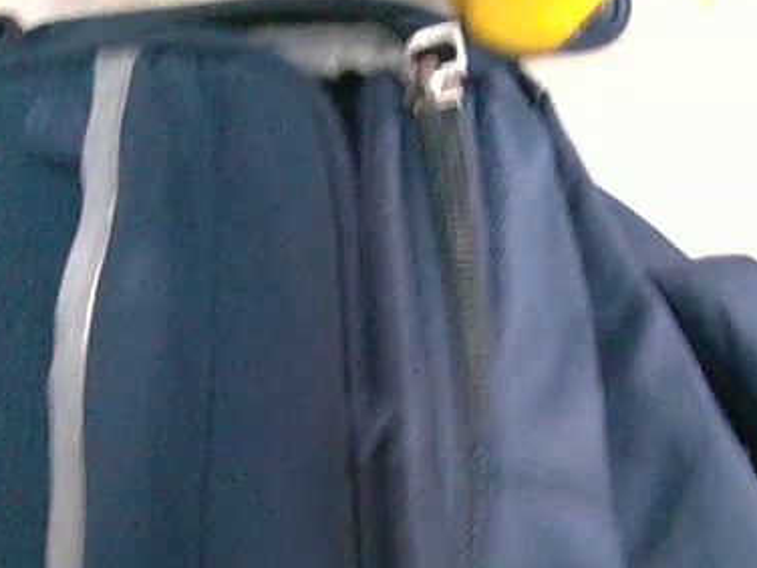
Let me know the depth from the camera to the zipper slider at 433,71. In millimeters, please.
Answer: Approximately 126 mm.
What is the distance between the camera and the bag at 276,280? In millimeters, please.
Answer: Approximately 123 mm.
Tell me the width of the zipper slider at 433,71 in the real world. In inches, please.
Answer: Approximately 0.4 in.
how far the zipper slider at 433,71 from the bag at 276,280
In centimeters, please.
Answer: Approximately 4.2 cm.
